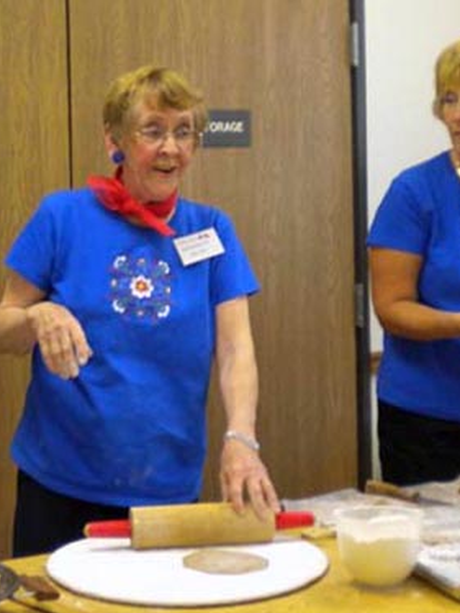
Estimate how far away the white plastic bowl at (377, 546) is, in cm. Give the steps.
Opposite edges: (336, 546), (420, 546)
Actual span ≈ 11.2 cm
Apparent span = 420 - 336 = 84 px
Focal length ≈ 1400 px
Depth = focal length · actual span / apparent span = 1400 · 11.2 / 84 = 186.7 cm
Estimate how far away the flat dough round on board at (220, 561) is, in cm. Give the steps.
Opposite edges: (182, 561), (268, 561)
Actual span ≈ 11.9 cm
Apparent span = 268 - 182 = 86 px
Depth = focal length · actual span / apparent span = 1400 · 11.9 / 86 = 193.7 cm
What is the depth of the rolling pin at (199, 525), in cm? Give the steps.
Opposite edges: (84, 529), (315, 522)
Actual span ≈ 33.2 cm
Apparent span = √((315 - 84)² + (529 - 522)²) = 231 px
Depth = focal length · actual span / apparent span = 1400 · 33.2 / 231 = 201.2 cm
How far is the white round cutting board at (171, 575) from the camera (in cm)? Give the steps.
Opposite edges: (45, 573), (327, 573)
Actual span ≈ 38.3 cm
Apparent span = 327 - 45 = 282 px
Depth = focal length · actual span / apparent span = 1400 · 38.3 / 282 = 190.1 cm
